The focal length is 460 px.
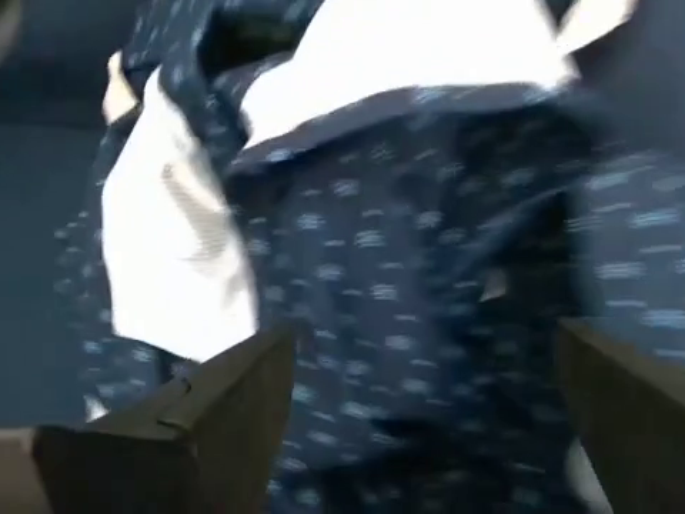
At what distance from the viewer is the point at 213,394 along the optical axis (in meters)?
0.070

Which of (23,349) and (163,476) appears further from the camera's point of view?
(23,349)

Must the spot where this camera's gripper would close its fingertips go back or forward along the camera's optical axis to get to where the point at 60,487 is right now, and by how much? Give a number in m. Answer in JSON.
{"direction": "back", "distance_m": 0.067}

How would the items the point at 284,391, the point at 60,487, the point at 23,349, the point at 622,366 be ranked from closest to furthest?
1. the point at 60,487
2. the point at 622,366
3. the point at 284,391
4. the point at 23,349

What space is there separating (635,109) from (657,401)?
13.8 centimetres

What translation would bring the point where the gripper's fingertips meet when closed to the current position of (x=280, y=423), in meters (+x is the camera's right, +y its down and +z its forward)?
(-0.033, 0.013, -0.014)

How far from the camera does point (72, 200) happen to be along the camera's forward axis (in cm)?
29.5

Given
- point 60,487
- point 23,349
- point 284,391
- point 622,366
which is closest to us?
point 60,487

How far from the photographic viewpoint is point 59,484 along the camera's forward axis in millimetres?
40

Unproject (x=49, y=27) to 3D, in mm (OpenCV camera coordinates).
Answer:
(-152, -119, 256)

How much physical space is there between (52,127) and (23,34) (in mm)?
57

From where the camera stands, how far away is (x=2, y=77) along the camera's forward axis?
0.278 meters

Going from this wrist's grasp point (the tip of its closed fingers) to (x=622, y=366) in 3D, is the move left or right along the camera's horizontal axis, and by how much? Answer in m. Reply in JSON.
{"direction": "right", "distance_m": 0.027}

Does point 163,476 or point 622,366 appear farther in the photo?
point 622,366

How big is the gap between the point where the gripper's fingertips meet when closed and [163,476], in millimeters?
67

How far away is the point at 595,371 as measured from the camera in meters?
0.083

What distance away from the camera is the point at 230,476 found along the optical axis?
0.237ft

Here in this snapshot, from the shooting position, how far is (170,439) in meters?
0.058

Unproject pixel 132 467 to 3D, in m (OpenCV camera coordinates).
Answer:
(-0.021, 0.022, 0.049)

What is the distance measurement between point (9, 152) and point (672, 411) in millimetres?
350

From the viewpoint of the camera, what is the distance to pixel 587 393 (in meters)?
0.086

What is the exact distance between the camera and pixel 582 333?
0.091 metres

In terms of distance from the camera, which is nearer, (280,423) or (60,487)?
(60,487)

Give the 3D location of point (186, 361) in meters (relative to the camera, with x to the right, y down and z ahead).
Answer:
(-0.065, 0.044, 0.201)

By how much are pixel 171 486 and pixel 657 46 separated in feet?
0.658
